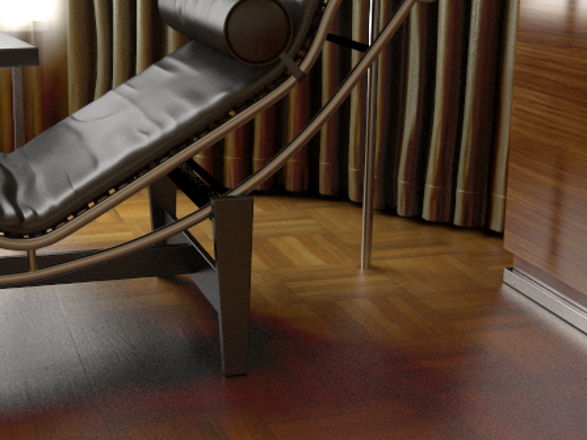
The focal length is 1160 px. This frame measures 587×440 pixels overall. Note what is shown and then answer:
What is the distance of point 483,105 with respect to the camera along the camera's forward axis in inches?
120

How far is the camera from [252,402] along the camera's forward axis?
6.73ft

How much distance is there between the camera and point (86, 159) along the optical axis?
2.17 meters

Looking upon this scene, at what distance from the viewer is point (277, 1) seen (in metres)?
2.05

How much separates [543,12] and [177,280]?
102 centimetres

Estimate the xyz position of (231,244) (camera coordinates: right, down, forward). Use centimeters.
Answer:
(-11, 4, 209)

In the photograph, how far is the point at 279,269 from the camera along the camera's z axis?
2792 millimetres

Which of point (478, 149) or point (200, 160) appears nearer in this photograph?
point (478, 149)

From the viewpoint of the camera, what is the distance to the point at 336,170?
3.43 meters

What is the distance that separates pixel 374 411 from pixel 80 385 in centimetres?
53

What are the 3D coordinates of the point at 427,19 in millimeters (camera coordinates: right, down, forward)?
(359, -539, 3095)

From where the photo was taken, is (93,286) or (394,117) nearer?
(93,286)

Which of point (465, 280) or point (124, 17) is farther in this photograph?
point (124, 17)

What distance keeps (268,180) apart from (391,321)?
111 cm

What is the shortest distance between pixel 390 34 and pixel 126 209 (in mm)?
1398

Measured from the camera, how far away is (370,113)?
8.91ft

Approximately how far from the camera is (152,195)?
266 cm

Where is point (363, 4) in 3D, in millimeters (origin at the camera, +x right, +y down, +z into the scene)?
(194, -600, 3214)

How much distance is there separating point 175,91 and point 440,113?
1044 mm

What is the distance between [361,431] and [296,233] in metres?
1.21

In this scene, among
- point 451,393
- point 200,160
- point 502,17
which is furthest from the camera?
point 200,160

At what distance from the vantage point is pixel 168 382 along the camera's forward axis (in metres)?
2.13

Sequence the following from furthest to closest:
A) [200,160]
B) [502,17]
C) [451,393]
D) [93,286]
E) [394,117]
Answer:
[200,160], [394,117], [502,17], [93,286], [451,393]
